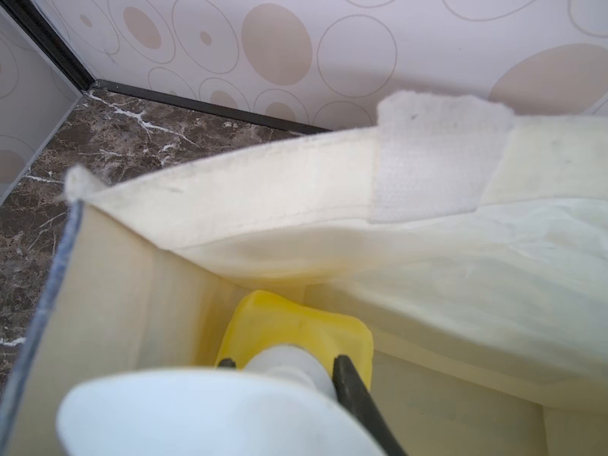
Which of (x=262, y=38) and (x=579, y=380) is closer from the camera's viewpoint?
(x=579, y=380)

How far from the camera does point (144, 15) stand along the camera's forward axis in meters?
0.360

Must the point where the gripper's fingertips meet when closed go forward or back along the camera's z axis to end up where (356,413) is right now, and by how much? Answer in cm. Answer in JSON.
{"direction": "back", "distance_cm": 3.0}

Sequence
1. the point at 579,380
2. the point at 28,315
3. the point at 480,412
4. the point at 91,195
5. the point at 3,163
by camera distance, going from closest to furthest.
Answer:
the point at 91,195, the point at 579,380, the point at 480,412, the point at 28,315, the point at 3,163

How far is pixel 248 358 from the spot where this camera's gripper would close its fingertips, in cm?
1.9

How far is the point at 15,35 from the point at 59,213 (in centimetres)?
30.6

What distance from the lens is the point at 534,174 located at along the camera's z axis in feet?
0.269

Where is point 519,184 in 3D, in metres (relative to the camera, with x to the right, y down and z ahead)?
(0.066, -0.012, 0.084)

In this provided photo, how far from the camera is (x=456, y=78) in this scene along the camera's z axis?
0.330 meters

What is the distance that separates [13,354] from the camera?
301mm

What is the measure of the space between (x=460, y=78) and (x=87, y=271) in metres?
0.408

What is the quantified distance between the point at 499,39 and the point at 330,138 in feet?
1.097

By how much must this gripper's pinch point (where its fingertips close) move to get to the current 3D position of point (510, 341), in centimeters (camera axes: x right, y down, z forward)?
(15.7, 2.7, 10.5)

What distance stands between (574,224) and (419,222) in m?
0.065

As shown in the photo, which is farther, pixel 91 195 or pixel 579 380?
pixel 579 380

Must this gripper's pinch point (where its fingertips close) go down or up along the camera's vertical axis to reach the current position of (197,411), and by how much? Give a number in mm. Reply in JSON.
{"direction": "up", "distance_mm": 18}

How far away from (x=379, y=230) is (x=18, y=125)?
66.9 cm

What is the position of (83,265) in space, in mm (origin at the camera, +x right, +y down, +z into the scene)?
(-53, 9, 57)

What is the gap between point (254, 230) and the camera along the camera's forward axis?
0.083 metres

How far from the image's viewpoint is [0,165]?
416 mm

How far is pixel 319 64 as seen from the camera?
14.15 inches

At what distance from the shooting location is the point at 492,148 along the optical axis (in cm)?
7.4

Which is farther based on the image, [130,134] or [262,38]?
[130,134]

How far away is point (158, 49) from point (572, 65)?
549mm

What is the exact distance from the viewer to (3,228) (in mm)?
364

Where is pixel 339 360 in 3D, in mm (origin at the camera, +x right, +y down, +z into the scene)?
(12, 42, 89)

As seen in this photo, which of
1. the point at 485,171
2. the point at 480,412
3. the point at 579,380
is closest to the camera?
the point at 485,171
